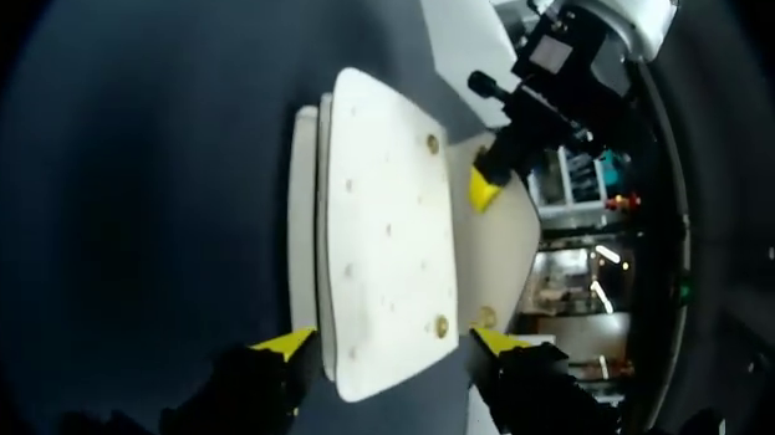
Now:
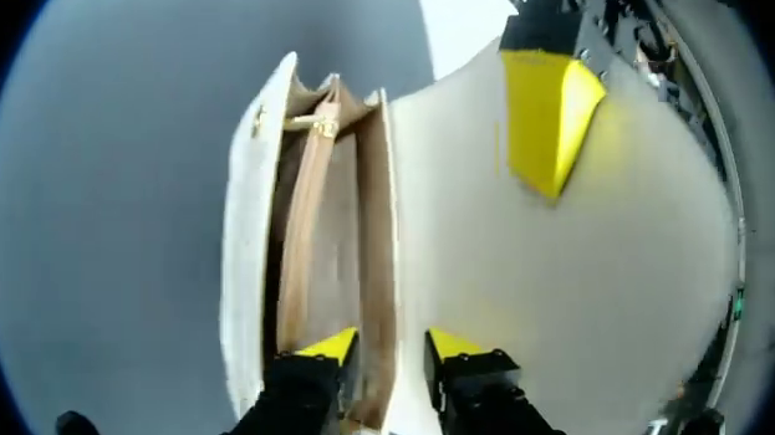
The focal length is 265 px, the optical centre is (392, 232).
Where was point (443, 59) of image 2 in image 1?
[444, 51]
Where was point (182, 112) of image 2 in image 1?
[226, 45]
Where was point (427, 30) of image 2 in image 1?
[426, 23]
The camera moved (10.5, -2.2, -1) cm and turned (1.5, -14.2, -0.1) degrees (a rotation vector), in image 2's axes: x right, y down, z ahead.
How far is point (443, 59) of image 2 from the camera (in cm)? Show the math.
In image 1: (444, 51)
Lens distortion: too large to triangulate
Estimated depth: about 38.2 cm
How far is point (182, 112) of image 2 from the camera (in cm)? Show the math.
In image 1: (226, 45)
Lens distortion: too large to triangulate
Estimated depth: about 16.2 cm
